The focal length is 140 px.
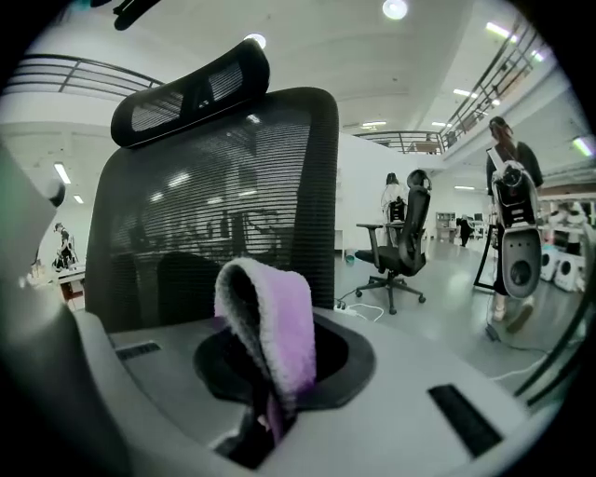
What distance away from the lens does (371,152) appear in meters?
2.401

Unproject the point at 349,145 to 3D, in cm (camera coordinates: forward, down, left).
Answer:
(251.7, -193.8, -122.6)

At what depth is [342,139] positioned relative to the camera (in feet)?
8.380

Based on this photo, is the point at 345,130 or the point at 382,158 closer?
the point at 382,158

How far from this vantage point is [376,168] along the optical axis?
7.883 feet

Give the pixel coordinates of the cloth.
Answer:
(278,318)

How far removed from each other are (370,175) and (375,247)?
7.071ft

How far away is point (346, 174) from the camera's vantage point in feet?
8.457

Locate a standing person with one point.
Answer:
(507,157)

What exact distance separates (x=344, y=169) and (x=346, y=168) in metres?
0.061

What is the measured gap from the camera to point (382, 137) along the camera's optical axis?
347.2cm

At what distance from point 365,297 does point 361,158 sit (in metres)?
2.636

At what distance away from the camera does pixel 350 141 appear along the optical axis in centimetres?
250.3

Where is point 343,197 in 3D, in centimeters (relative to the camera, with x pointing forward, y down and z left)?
(262.5, -81.1, -102.5)

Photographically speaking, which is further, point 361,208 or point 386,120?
point 386,120

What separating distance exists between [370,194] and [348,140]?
49.64 inches

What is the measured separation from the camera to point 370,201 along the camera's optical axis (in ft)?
8.230

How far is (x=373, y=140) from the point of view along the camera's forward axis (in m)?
3.588

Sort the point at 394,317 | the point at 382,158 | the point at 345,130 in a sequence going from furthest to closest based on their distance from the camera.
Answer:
the point at 345,130 → the point at 382,158 → the point at 394,317
